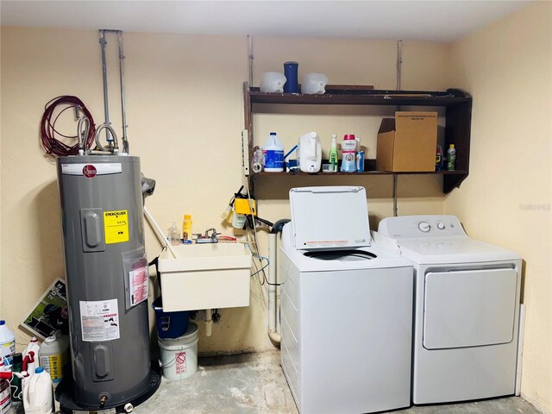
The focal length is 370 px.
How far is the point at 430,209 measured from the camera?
2.77m

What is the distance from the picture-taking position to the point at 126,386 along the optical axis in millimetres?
2086

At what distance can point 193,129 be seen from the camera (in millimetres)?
2469

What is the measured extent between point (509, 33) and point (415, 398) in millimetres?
2132

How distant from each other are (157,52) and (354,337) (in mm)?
2088

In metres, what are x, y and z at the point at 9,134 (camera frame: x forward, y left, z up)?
(2.30, 1.65, 0.45)

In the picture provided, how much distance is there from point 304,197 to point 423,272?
2.60 ft

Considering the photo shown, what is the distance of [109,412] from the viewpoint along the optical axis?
2.01 m

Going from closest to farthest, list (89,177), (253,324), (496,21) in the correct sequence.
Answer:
(89,177), (496,21), (253,324)

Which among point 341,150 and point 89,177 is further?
point 341,150

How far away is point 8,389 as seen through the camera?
2.02m

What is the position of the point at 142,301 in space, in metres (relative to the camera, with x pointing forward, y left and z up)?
(2.14, 0.77, -0.54)

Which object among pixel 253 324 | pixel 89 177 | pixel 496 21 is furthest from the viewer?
pixel 253 324

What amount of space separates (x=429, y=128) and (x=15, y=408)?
2.96 metres

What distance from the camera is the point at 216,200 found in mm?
2539

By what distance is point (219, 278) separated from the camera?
7.04 feet

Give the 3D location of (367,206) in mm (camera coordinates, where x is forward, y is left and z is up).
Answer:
(2648, -655, 3)

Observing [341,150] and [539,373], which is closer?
[539,373]

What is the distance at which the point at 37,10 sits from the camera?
6.61 feet

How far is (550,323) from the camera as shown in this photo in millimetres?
1953

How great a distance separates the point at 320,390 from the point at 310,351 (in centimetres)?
23

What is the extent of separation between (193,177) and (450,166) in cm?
176

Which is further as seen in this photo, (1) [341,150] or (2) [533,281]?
(1) [341,150]
